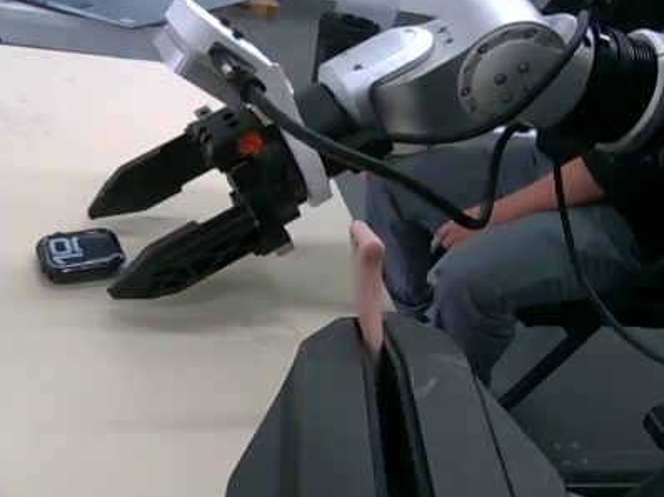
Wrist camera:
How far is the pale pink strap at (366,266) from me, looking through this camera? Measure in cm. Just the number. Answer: 9.0
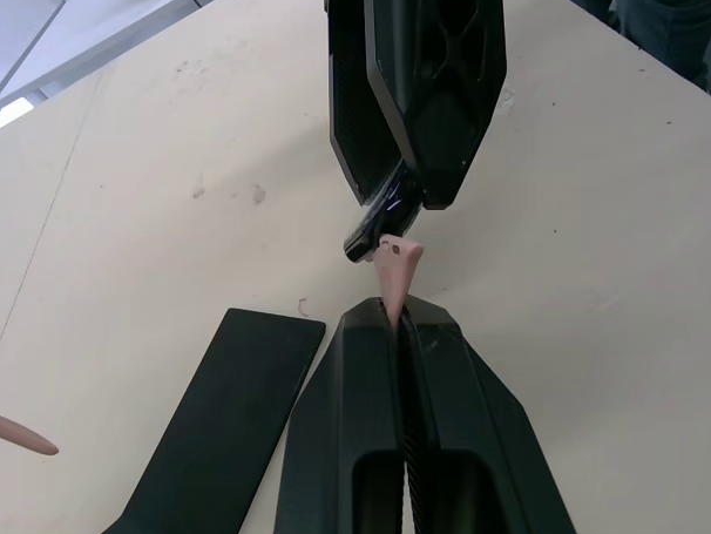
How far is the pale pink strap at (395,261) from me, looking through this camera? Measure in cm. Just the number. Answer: 9.1
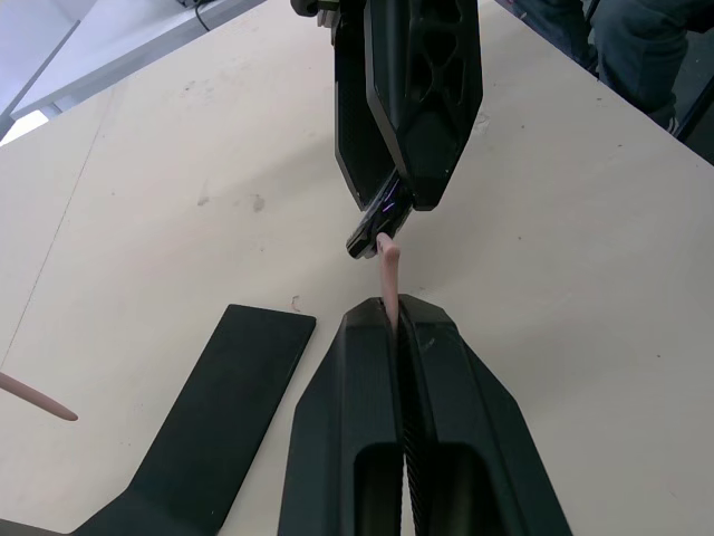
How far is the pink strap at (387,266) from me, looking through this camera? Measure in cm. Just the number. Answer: 9.1
